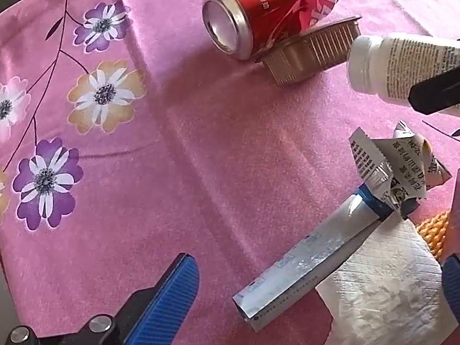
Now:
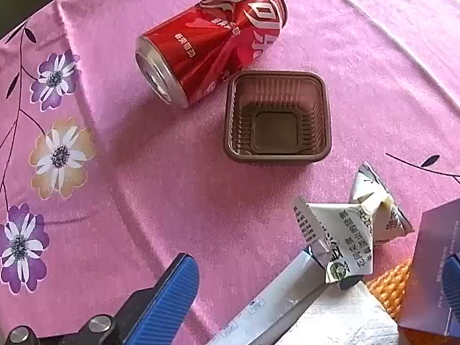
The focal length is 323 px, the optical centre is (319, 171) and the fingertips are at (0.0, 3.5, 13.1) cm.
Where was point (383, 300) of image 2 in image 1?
[428, 241]
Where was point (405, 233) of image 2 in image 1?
[443, 181]
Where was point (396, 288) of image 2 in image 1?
[438, 232]
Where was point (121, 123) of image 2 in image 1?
[174, 68]
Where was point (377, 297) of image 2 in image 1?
[423, 237]
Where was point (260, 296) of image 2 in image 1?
[315, 230]
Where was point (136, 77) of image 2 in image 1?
[192, 31]
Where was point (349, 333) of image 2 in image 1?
[404, 263]
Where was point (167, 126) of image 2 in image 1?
[223, 75]
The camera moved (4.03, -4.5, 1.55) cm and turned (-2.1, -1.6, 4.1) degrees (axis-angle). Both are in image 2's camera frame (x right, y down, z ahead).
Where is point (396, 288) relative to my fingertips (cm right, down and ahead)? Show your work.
Same point in image 1: (438, 232)
Lens distortion: large, but it has little effect on this depth
With the camera's turn undone = (438, 232) rotated by (2.1, 1.6, -4.1) degrees = (451, 211)
Parallax in y = 211 - 288 = -77 px
Pixels from centre = 211 - 171 = 40 px
Depth = (focal length * move down - pixels from centre * move ahead) / parallax = (323 * (-4.5) - 40 * 1.55) / (-77) = (-1453.5 - 62) / (-77) = -1515.5 / (-77) = 19.7 cm
Right of the camera: about 5.0 cm
Down from the camera: about 7.6 cm
Offset = (right, down, depth) - fingertips = (5.0, 7.6, 19.7) - (0.0, 3.5, 13.1) = (5.0, 4.1, 6.6) cm
Between the fingers? no
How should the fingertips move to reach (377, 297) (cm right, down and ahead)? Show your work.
Same point in image 1: (423, 237)
Lens distortion: large, but it has little effect on this depth
With the camera's turn undone = (423, 237) rotated by (2.1, 1.6, -4.1) degrees = (436, 217)
Parallax in y = 217 - 297 = -80 px
Pixels from centre = 217 - 171 = 46 px
Depth = (focal length * move down - pixels from centre * move ahead) / parallax = (323 * (-4.5) - 46 * 1.55) / (-80) = (-1453.5 - 71.3) / (-80) = -1524.8 / (-80) = 19.1 cm
Right of the camera: about 3.6 cm
Down from the camera: about 7.9 cm
Offset = (right, down, depth) - fingertips = (3.6, 7.9, 19.1) - (0.0, 3.5, 13.1) = (3.6, 4.4, 6.0) cm
Between the fingers? no
